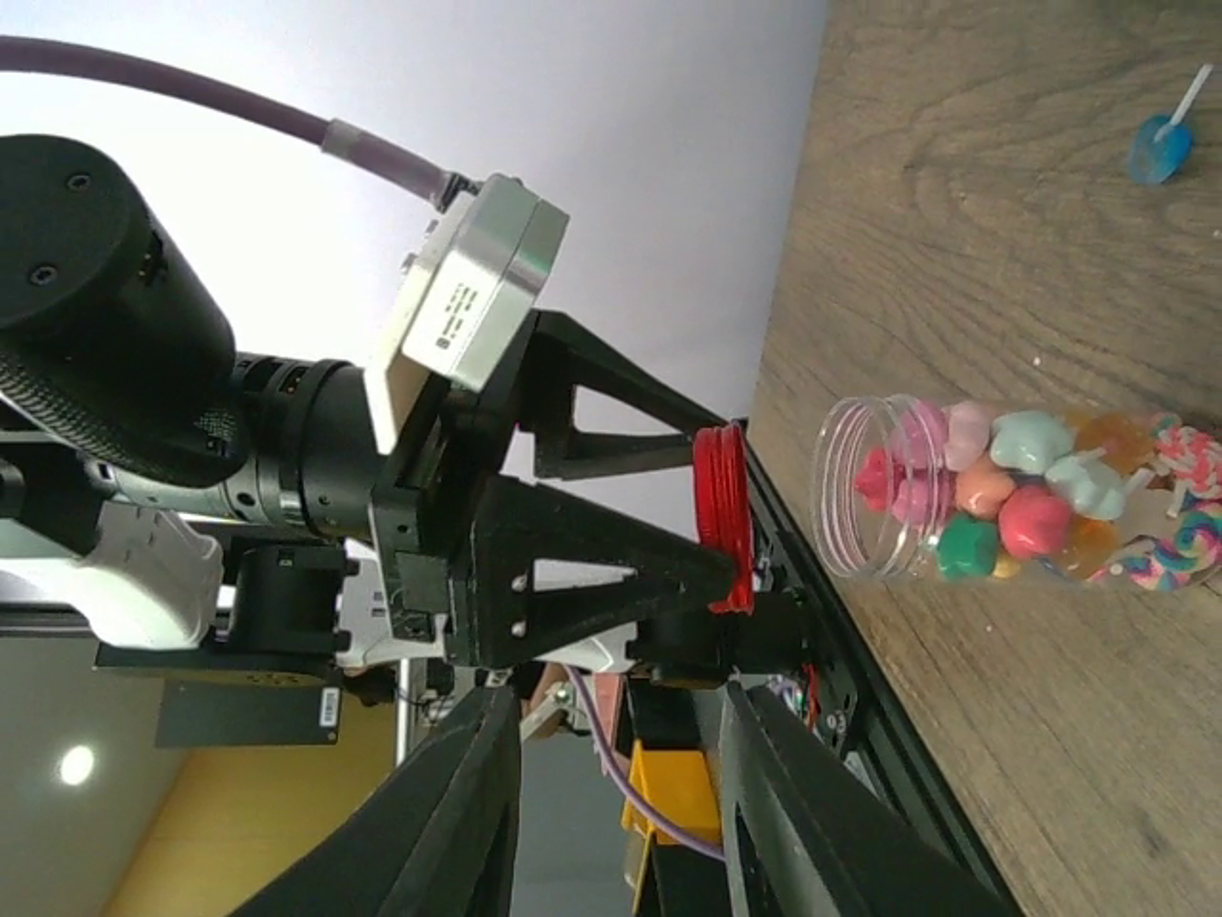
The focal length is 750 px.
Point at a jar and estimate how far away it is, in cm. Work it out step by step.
Pixel: (948, 491)
Edges: (1014, 580), (1020, 405)
Apparent span = √((1020 - 1014)² + (580 - 405)²) = 175 px
True span ≈ 5.8 cm
Depth = focal length · true span / apparent span = 750 · 5.8 / 175 = 24.9 cm
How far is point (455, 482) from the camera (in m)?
0.222
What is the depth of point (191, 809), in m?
3.480
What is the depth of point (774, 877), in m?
0.072
